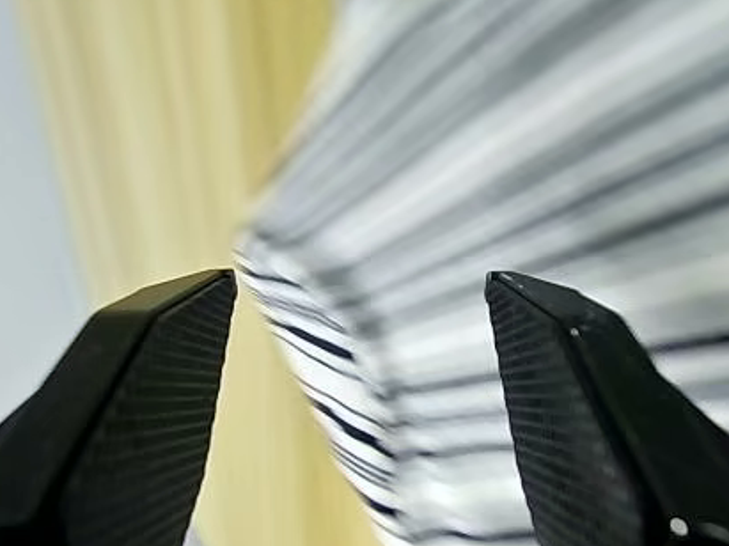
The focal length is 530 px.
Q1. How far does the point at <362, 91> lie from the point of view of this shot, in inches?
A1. 6.6 in

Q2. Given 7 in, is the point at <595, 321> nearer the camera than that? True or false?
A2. true

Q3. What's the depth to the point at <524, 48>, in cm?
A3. 11.6 cm

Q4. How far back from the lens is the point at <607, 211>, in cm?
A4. 11.1 cm

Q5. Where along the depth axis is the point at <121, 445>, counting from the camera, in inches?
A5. 2.4 in

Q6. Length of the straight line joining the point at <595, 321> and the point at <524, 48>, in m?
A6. 0.071 m

